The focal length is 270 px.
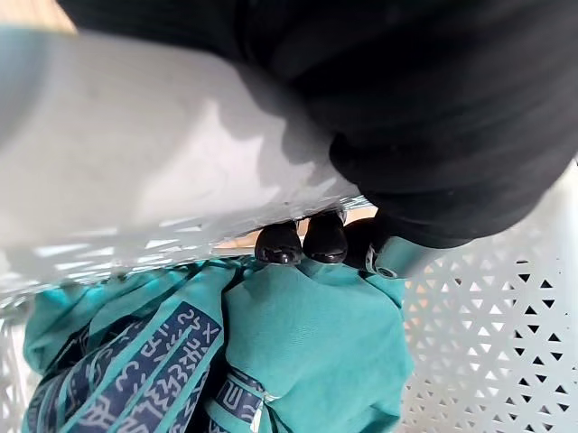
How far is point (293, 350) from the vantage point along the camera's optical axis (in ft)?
0.419

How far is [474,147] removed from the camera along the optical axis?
6.1 centimetres

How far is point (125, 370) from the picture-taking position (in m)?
0.093

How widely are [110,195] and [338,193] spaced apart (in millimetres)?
67

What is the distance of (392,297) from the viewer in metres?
0.160

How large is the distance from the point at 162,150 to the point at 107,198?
19 mm

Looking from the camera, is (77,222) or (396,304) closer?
(77,222)

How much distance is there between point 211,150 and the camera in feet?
0.218

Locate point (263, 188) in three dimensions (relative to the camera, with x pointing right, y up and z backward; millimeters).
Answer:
(-10, 11, -82)

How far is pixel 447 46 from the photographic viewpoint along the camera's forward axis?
4.9cm

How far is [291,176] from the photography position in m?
0.083

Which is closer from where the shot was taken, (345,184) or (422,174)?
(422,174)

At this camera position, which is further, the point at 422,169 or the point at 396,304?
the point at 396,304

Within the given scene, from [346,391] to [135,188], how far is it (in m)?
0.139

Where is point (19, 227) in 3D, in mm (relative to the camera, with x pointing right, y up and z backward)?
(-62, -1, -60)

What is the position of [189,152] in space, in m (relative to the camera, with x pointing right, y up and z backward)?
(-0.025, 0.017, -0.064)

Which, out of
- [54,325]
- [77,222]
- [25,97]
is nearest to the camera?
[25,97]

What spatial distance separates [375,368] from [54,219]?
162mm

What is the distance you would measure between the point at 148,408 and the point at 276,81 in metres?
0.111

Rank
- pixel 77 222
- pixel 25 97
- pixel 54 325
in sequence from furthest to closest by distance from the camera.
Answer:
1. pixel 54 325
2. pixel 77 222
3. pixel 25 97

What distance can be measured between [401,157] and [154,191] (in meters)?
0.064

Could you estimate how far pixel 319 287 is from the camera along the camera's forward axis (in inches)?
5.23

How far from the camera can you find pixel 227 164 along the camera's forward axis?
0.071 meters
